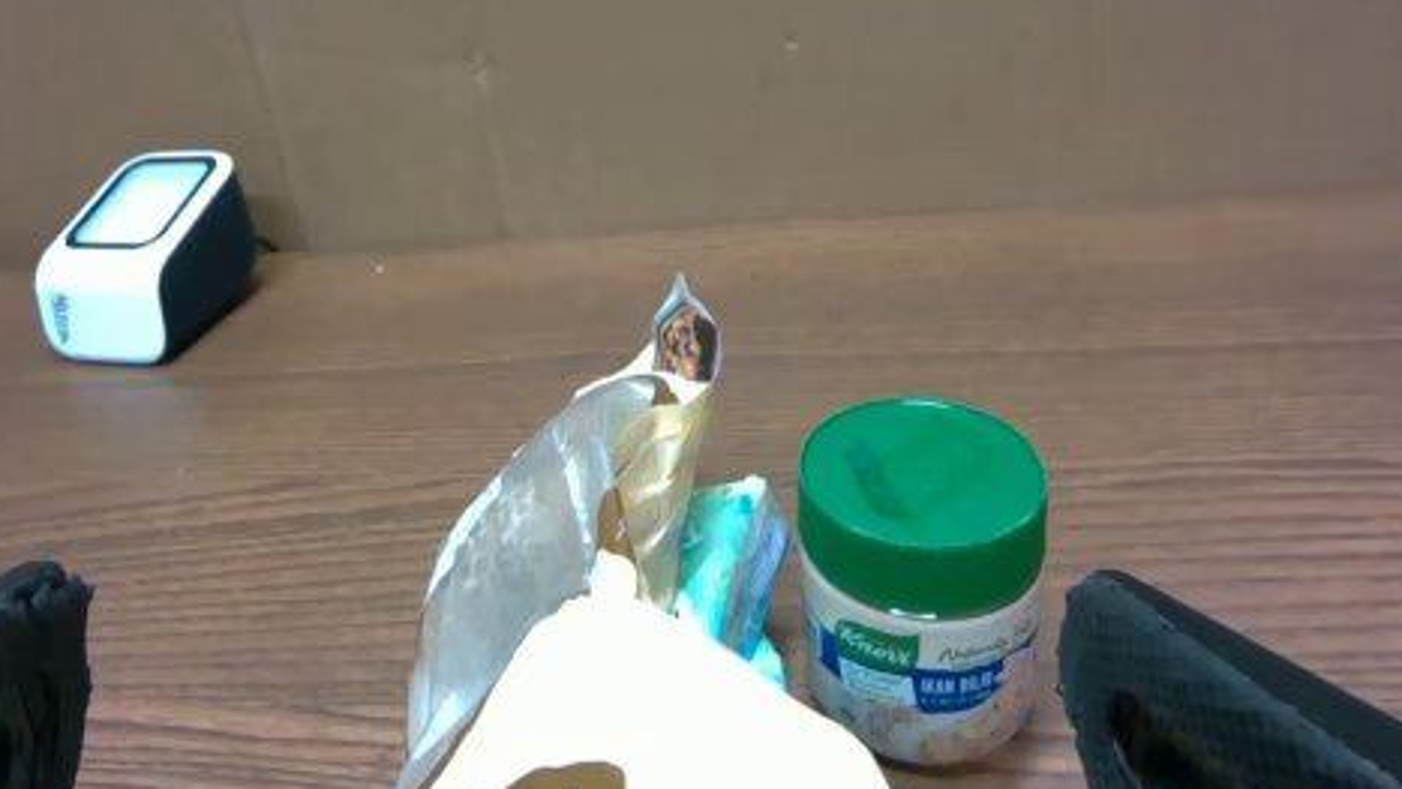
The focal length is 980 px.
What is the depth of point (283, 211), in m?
0.686
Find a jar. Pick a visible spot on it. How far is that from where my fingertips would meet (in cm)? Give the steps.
Where the fingertips would meet: at (595, 616), depth: about 9.5 cm
Jar: at (923, 475), depth: about 26.3 cm
Forward = object depth - fingertip depth = 26.3 - 9.5 = 16.8 cm
Right of the fingertips: about 8.8 cm
Down from the fingertips: about 2.4 cm
Straight-line distance = sqrt(forward^2 + right^2 + down^2) = sqrt(16.8^2 + 8.8^2 + 2.4^2) = 19.1 cm
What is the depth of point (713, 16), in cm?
58.3
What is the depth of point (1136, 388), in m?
0.423
